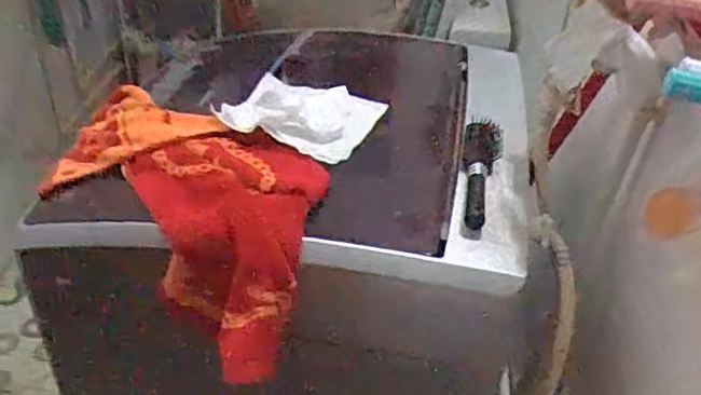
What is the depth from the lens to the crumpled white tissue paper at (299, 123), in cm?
85.8
